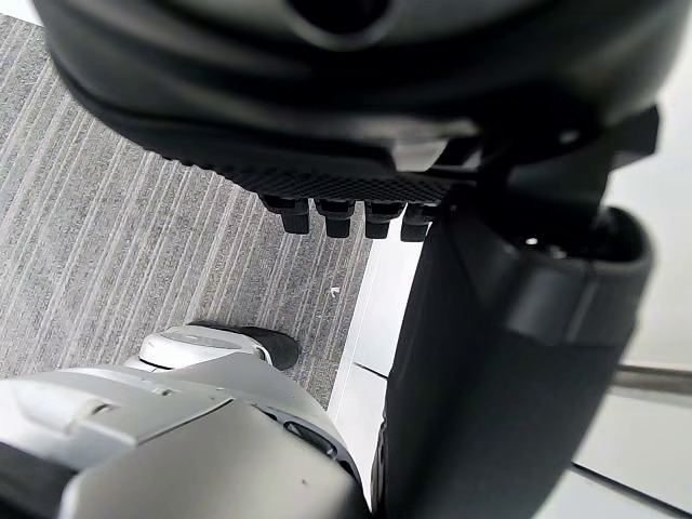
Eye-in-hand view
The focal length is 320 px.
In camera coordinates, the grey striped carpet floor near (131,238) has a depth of 57 cm.
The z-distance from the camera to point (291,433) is 10 cm.
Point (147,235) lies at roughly 58 cm from the camera.
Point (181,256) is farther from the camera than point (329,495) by 50 cm.
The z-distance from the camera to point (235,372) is 13 cm.
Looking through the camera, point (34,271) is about 53 cm away.
